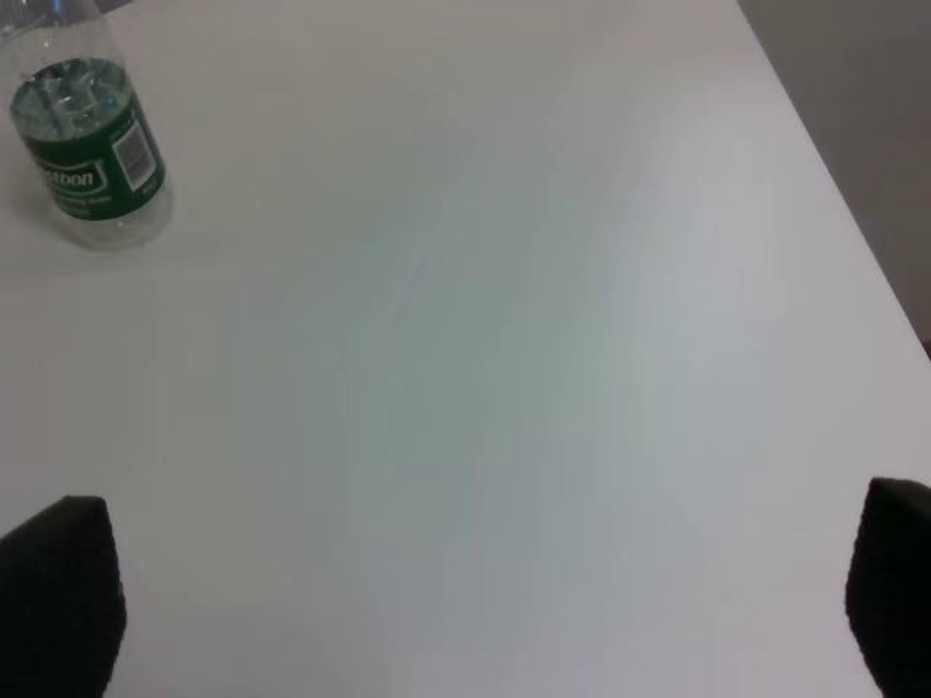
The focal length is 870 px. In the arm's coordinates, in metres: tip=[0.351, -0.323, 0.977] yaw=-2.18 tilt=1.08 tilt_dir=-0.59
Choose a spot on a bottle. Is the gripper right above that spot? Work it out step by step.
Bottle: at (66, 86)
Spot straight below the gripper: below the picture
Offset right in the picture ≈ -0.184 m
Offset up in the picture ≈ 0.290 m
Picture right, in the arm's axes = (cos(yaw), sin(yaw)) = (cos(-2.18), sin(-2.18)) = (-0.572, -0.820)
Picture up, in the arm's axes = (-sin(yaw), cos(yaw)) = (0.820, -0.572)
Move = offset right * picture right + offset up * picture up = -0.184 * (-0.572, -0.820) + 0.290 * (0.820, -0.572) = (0.343, -0.015) m
Target = tip + move = (0.351, -0.323) + (0.343, -0.015) = (0.694, -0.338) m
Distance to move = sqrt(0.343^2 + (-0.015)^2) = 0.343 m
Lined up (within 0.02 m)? 0.343 >= 0.02, so no
